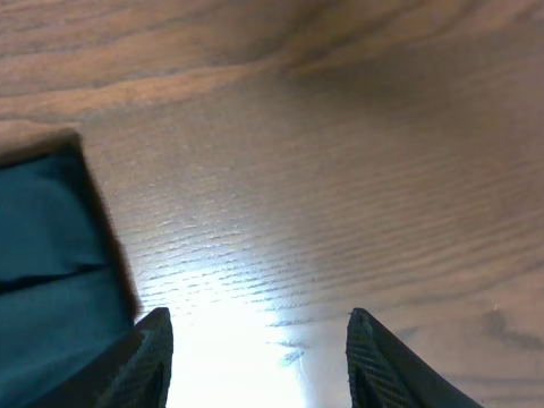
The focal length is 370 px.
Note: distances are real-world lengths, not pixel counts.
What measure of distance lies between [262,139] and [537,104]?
175mm

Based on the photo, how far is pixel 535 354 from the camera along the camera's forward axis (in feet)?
0.828

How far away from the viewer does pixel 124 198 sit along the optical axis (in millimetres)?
238

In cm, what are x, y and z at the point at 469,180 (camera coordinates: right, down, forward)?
(12.7, -1.5, 23.9)

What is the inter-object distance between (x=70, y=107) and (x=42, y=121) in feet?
0.070

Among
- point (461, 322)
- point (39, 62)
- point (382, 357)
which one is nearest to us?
point (382, 357)

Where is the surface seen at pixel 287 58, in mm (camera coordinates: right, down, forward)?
(9, -91, 229)

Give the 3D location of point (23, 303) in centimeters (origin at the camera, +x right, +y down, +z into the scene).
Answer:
(-16.4, 6.5, 23.5)

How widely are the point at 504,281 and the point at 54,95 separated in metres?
0.318

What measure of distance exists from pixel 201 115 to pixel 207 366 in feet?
0.555

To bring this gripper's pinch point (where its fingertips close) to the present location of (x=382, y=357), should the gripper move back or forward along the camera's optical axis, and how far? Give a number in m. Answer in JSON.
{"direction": "back", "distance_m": 0.025}

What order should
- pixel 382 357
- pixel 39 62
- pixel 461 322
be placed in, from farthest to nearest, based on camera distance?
pixel 461 322
pixel 39 62
pixel 382 357

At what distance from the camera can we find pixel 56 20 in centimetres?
22.5

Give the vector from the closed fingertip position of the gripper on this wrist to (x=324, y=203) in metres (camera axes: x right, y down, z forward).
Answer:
(0.037, -0.035, 0.145)

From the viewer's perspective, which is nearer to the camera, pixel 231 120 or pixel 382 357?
pixel 382 357

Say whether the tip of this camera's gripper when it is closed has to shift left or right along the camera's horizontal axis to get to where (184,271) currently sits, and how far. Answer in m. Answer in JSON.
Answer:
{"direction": "left", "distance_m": 0.055}

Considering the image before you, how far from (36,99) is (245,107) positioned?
5.30 inches

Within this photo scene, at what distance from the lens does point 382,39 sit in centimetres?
22.9

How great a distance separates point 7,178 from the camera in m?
0.230

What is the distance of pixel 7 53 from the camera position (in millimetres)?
227

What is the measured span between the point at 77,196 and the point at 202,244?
0.087m

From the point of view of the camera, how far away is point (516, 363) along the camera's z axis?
253 millimetres

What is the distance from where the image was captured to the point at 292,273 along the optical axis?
24.5cm

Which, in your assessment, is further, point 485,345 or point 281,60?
point 485,345

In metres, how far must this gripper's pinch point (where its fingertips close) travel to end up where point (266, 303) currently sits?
0.155

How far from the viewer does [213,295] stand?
0.805 feet
